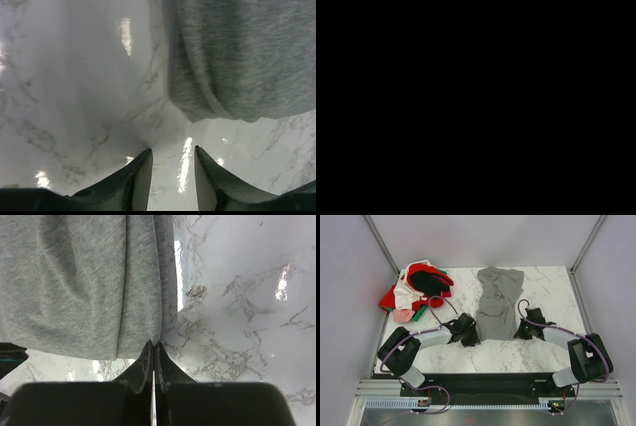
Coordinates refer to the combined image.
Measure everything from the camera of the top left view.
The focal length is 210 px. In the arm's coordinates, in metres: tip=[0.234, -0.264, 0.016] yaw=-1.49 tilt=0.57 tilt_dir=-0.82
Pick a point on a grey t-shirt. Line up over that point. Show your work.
Grey t-shirt: pixel (255, 57)
Spot straight below the gripper: (165, 147)
Error right in the picture ≈ 0.033 m
Error up in the picture ≈ 0.069 m
Picture right, in the arm's axes = (cos(yaw), sin(yaw)) = (cos(-1.49), sin(-1.49)) = (0.081, -0.997)
Picture up, in the arm's axes = (-sin(yaw), cos(yaw)) = (0.997, 0.081)
Move = error right * picture right + error up * picture up = 0.033 * (0.081, -0.997) + 0.069 * (0.997, 0.081) = (0.071, -0.027) m
Goal = tip + move = (0.234, -0.264) + (0.071, -0.027) = (0.305, -0.291) m
Length of the move = sqrt(0.071^2 + (-0.027)^2) = 0.076 m
Lined up to begin with (within 0.02 m)? 0.076 >= 0.02, so no
